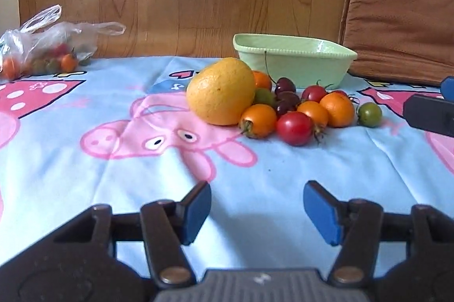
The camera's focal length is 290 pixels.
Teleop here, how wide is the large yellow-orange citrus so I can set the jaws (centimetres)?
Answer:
5.4 centimetres
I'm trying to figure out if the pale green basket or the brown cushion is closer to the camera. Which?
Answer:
the pale green basket
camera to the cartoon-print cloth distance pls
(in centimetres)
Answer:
19.4 centimetres
